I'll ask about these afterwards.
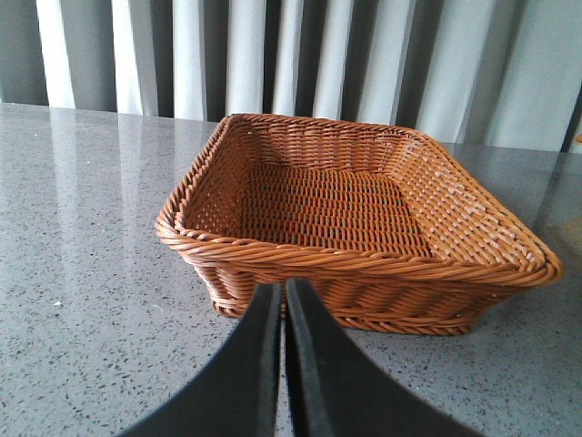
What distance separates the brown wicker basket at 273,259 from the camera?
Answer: 244 millimetres
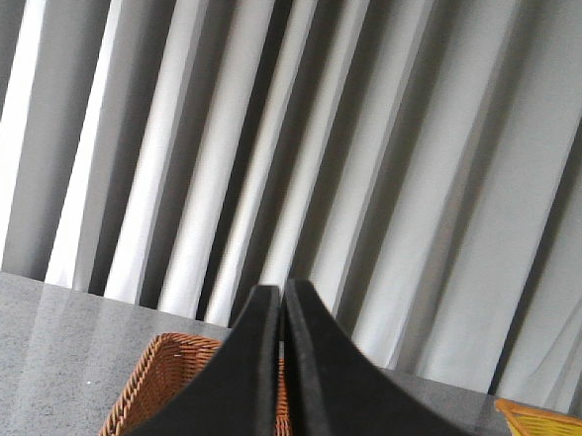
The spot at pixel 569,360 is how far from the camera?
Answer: 842 millimetres
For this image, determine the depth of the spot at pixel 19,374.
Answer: 551 millimetres
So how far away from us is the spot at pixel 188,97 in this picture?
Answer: 772 millimetres
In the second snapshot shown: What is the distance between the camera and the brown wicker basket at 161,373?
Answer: 563 millimetres
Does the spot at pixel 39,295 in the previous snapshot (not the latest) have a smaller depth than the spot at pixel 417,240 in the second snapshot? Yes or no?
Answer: yes
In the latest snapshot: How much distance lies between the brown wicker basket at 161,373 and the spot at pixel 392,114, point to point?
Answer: 505 millimetres
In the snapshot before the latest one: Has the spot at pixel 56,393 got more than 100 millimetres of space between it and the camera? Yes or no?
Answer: yes
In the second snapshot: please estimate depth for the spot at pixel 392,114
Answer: 770 millimetres
